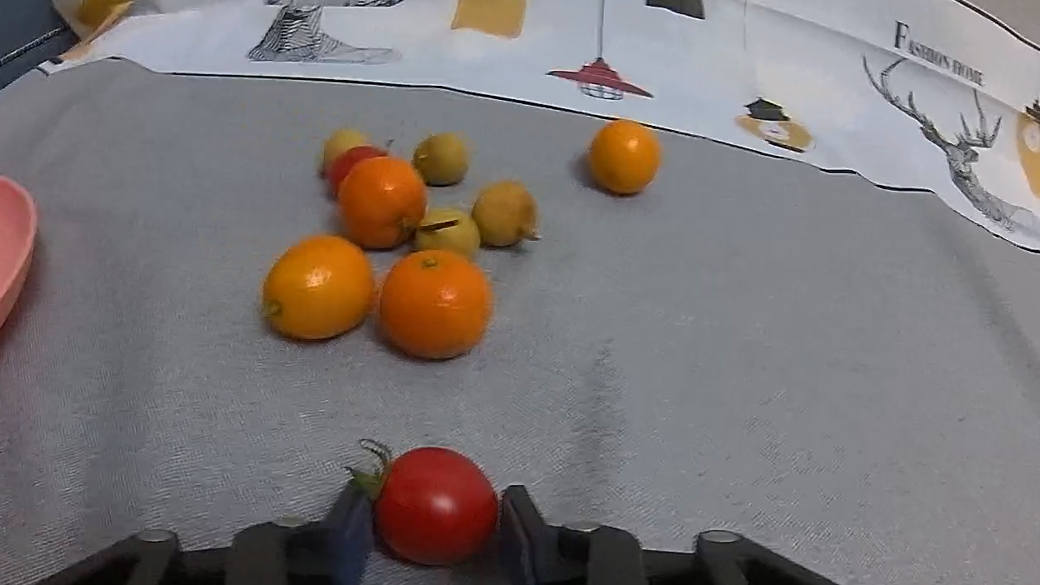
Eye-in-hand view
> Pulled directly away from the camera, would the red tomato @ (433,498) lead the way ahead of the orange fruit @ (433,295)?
no
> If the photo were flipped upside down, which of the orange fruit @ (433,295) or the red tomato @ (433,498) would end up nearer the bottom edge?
the orange fruit
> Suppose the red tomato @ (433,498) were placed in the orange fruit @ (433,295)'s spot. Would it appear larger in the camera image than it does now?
no
